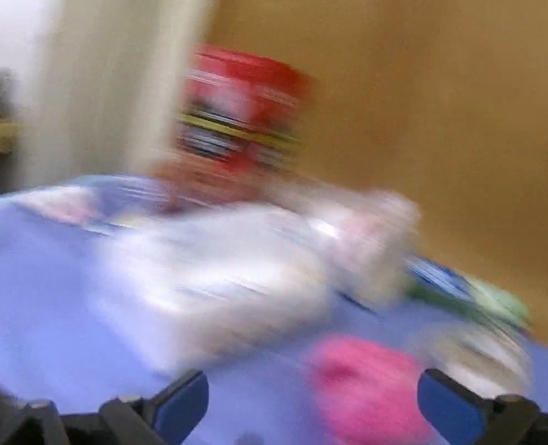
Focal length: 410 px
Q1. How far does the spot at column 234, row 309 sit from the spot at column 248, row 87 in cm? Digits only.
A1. 20.3

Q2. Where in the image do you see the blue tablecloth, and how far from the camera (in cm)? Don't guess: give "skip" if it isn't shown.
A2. column 6, row 299, 21.7 centimeters

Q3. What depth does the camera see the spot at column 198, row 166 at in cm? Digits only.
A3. 37.3

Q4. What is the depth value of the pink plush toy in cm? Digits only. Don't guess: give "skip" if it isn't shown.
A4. 15.9

